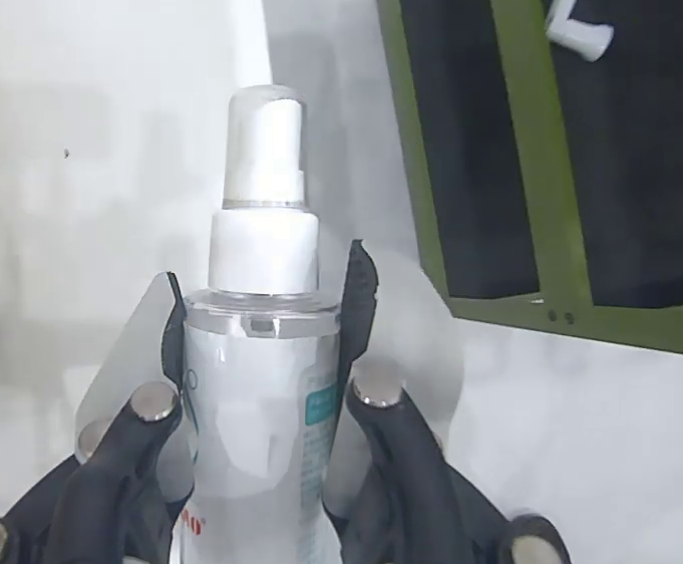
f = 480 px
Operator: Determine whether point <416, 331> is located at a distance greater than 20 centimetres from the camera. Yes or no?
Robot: No.
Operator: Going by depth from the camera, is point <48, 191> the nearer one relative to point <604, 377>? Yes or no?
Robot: Yes.
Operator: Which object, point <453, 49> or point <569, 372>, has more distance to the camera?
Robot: point <569, 372>
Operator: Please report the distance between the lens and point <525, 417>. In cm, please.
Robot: 95.7
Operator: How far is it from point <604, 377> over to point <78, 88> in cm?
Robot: 101.9
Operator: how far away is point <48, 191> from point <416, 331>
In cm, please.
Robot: 23.5
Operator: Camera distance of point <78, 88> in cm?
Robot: 24.7
